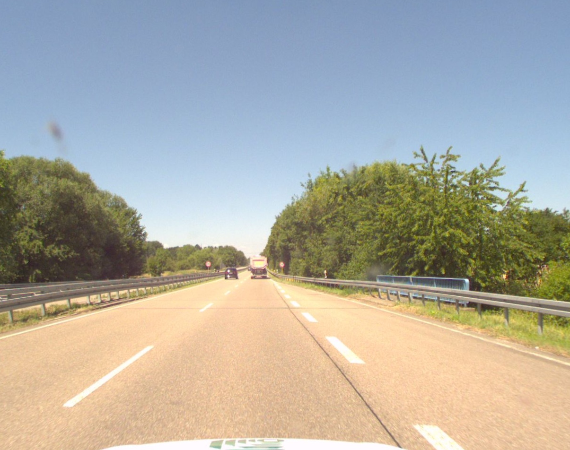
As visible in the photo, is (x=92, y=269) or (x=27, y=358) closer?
(x=27, y=358)

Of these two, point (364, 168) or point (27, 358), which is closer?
point (27, 358)

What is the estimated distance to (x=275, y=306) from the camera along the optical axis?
64.1 ft

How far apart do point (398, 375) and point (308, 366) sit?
1.34 metres

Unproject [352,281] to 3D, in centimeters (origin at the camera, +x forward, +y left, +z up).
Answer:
(2741, -383, -332)

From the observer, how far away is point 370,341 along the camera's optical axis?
9.86 m

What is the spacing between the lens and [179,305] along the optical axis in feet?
64.3

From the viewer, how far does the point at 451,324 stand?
42.9ft

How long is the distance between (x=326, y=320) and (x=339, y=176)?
88.9 ft

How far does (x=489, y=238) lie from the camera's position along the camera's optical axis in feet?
85.1

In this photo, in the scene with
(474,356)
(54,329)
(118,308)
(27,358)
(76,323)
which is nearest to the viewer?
(27,358)

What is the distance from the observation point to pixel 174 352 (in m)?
8.24

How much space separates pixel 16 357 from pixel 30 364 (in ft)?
3.32

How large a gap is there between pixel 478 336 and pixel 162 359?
7.34m

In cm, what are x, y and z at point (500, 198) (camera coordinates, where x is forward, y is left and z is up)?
(2583, -1125, 129)

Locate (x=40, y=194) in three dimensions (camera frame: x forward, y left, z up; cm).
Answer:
(5010, 2790, 340)

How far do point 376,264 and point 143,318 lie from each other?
18.2 m

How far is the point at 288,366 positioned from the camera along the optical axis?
23.1 feet

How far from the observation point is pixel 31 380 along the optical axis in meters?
5.95

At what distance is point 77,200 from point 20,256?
1240 centimetres

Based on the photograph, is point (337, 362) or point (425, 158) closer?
point (337, 362)

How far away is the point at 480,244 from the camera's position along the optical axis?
27682 millimetres

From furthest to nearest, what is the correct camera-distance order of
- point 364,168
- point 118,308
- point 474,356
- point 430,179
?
point 364,168 → point 430,179 → point 118,308 → point 474,356
